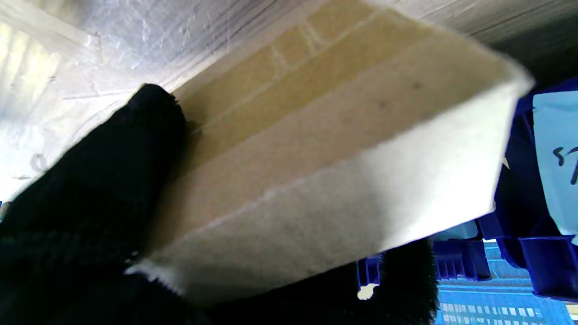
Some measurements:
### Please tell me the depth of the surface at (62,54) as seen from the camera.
14.3cm

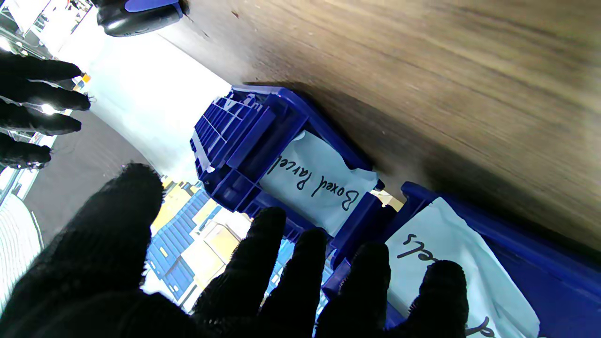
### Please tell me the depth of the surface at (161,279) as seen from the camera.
55.5cm

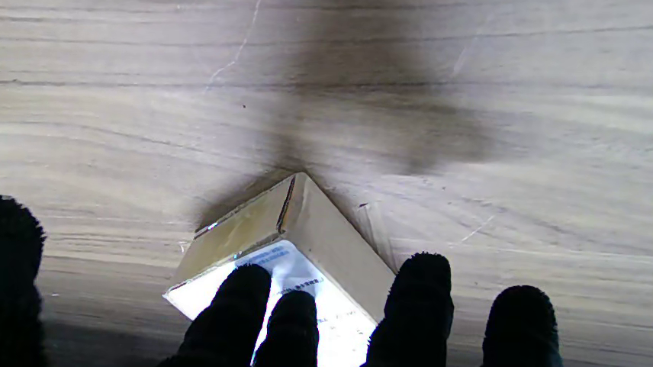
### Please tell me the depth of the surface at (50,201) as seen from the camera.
22.8cm

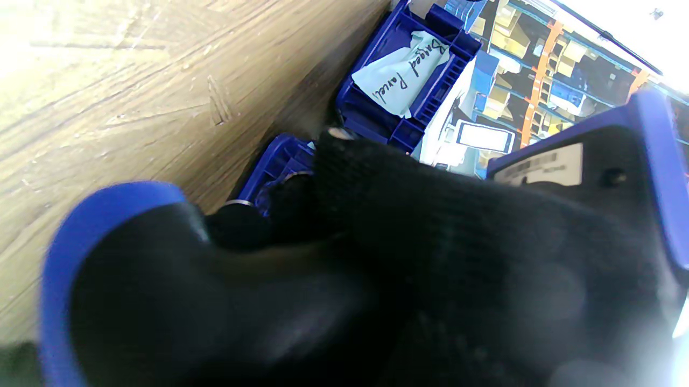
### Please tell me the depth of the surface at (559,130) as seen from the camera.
79.6cm

